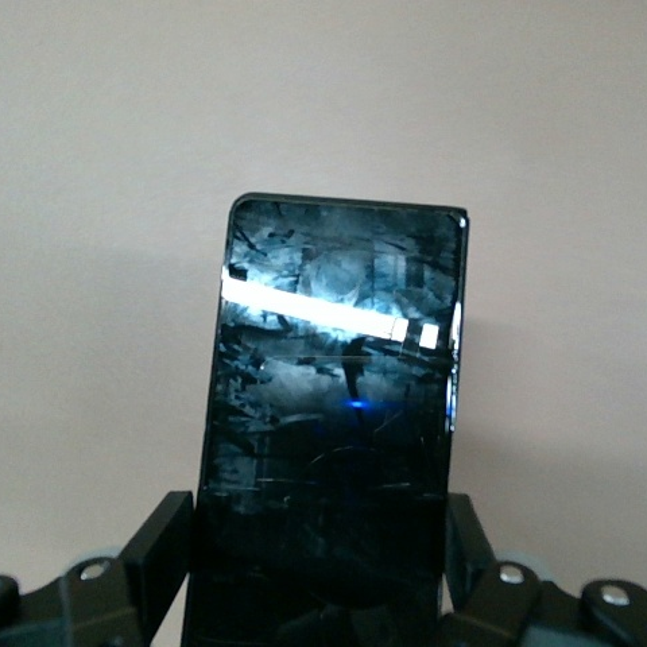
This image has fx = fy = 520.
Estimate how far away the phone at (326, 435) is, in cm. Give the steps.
Real size ≈ 12.3 cm
Edges: (311, 613), (346, 200)
Size in the image = sqrt((346 - 311)^2 + (613 - 200)^2) = 414 px
Distance from the camera = focal length * real size / size in the image = 520 * 12.3 / 414 = 15.4 cm
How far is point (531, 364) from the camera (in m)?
0.277
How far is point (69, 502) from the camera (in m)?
0.282
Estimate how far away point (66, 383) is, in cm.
28.2
